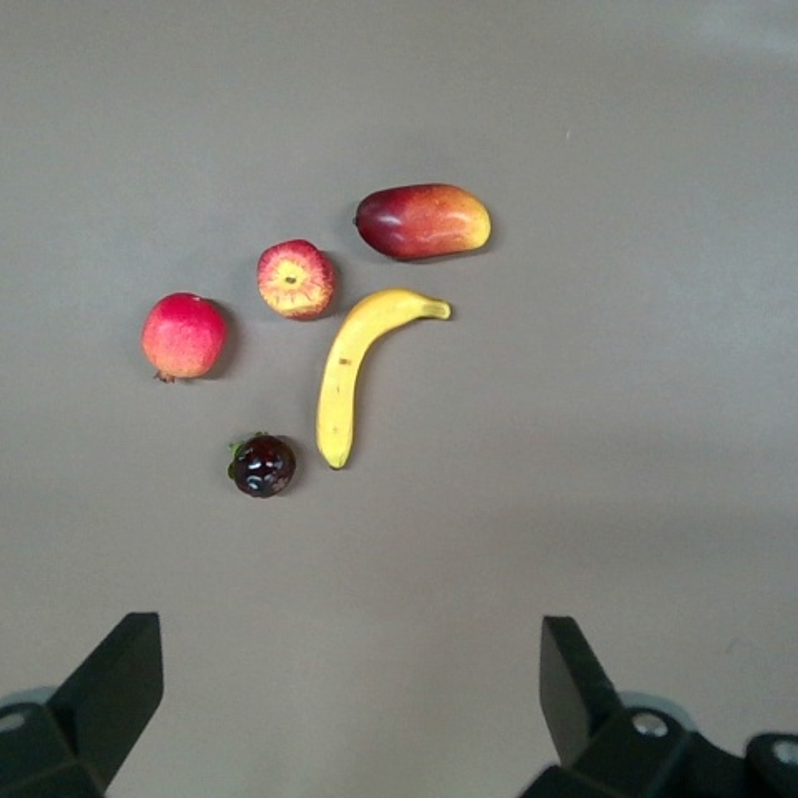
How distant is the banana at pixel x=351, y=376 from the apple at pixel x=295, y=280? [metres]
0.102 m
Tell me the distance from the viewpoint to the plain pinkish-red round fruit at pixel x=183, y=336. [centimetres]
58.2 cm
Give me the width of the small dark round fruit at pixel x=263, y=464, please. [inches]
2.2 in
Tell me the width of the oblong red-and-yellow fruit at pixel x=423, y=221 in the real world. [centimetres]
6.4 cm
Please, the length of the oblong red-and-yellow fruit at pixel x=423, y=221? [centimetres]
11.7 cm
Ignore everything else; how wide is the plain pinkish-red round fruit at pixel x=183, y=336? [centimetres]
7.2 cm
